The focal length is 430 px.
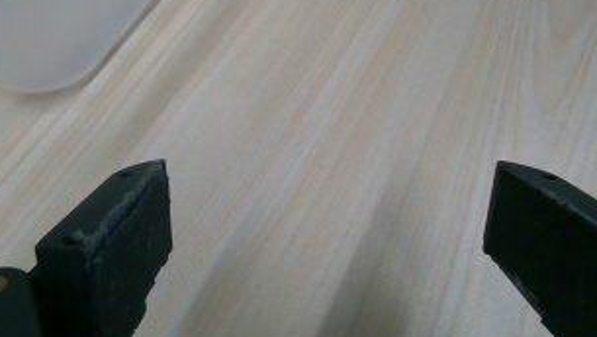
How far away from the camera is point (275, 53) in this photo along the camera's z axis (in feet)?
0.54

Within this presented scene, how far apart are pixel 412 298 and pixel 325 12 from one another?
0.12m

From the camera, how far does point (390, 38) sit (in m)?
0.17

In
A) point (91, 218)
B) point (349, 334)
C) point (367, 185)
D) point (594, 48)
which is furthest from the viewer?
point (594, 48)

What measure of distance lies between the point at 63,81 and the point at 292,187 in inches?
3.33

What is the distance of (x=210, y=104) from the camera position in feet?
0.50

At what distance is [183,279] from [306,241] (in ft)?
0.13

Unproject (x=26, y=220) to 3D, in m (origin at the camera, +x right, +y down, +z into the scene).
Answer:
(-0.083, 0.016, 0.128)

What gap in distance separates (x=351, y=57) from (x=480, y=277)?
0.302 feet

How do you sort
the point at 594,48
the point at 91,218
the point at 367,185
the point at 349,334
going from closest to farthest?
the point at 91,218, the point at 349,334, the point at 367,185, the point at 594,48

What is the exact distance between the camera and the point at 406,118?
15.7cm

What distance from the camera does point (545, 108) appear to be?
0.544 feet

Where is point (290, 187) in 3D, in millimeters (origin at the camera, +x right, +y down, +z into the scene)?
(-3, 6, 141)

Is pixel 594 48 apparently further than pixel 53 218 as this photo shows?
Yes

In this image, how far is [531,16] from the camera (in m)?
0.19

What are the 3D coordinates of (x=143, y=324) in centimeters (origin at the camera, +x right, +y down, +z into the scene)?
(-4.3, 4.3, 11.9)

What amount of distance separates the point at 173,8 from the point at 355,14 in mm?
76

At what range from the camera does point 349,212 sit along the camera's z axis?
139 mm

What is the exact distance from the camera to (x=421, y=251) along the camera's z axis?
0.14 metres

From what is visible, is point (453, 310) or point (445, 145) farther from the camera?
point (445, 145)

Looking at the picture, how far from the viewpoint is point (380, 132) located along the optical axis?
0.15m

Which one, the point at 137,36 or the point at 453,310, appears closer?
the point at 453,310

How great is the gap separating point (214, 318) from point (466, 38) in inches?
5.81
